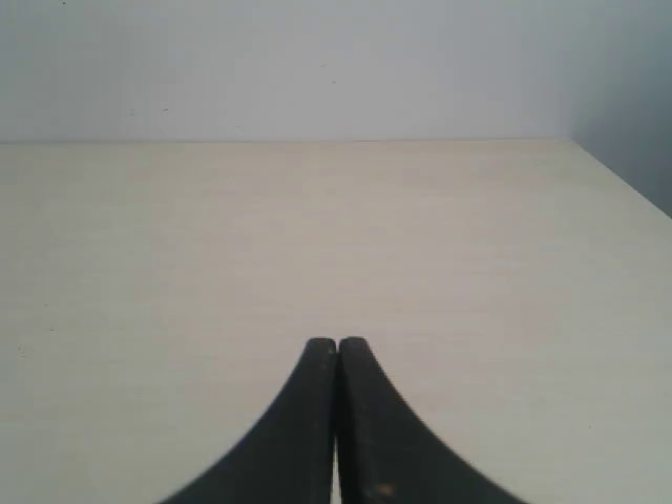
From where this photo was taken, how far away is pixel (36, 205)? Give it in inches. It's roughly 20.7 inches from the lens.
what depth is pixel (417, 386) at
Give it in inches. Close to 13.7 inches.
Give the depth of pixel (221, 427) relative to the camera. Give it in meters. Roughly 0.316 meters from the viewpoint.
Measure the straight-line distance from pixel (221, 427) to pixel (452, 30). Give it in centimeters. Roughly 52.8 centimeters in a straight line.
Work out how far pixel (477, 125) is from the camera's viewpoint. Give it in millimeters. 713 millimeters from the camera.
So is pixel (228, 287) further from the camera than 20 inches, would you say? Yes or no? No.
